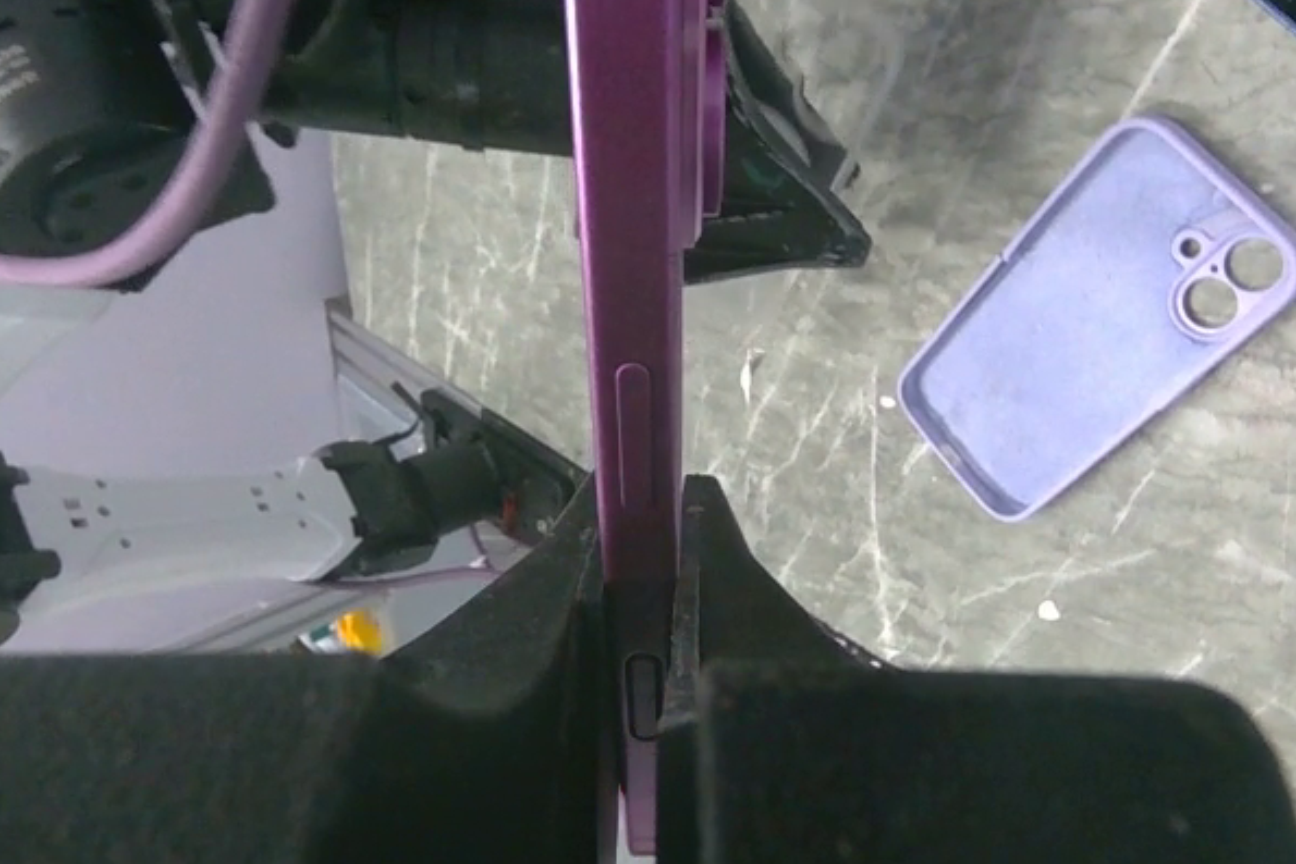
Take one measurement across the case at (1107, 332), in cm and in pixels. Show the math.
Real size ≈ 7.7 cm
Edge pixels: (1020, 232), (1169, 403)
Apparent size = √((1169 − 1020)² + (403 − 232)²) = 227 px
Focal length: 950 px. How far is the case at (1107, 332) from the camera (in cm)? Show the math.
Distance = focal length × real size / apparent size = 950 × 7.7 / 227 = 32.2 cm
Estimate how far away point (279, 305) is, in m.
0.867
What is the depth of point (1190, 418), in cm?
31.4
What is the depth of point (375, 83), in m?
0.269
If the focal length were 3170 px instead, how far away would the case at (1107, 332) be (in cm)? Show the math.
Distance = focal length × real size / apparent size = 3170 × 7.7 / 227 = 107.5 cm
